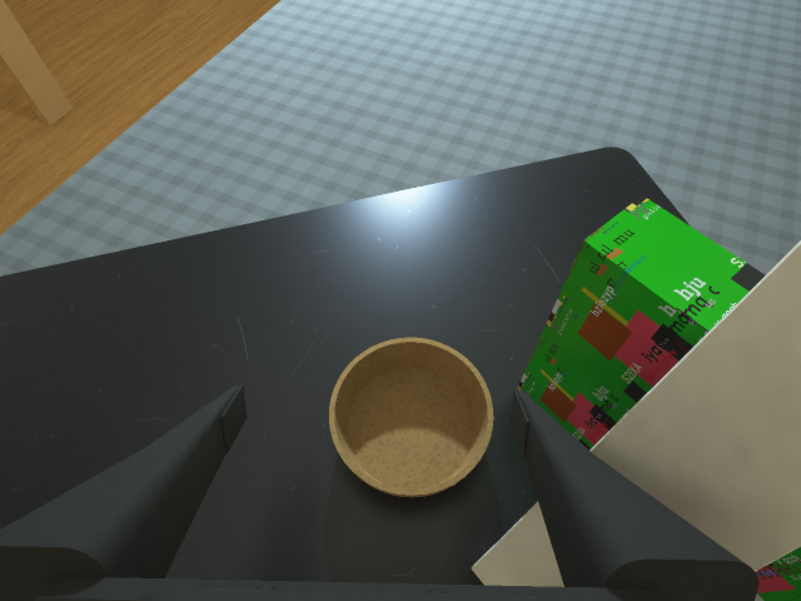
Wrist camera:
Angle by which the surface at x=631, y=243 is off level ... 0 degrees
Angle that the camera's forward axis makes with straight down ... 34 degrees
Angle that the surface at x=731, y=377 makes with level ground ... 62 degrees
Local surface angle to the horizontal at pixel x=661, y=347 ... 90 degrees
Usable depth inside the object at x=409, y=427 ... 2 centimeters
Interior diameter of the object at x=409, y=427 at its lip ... 7 centimeters
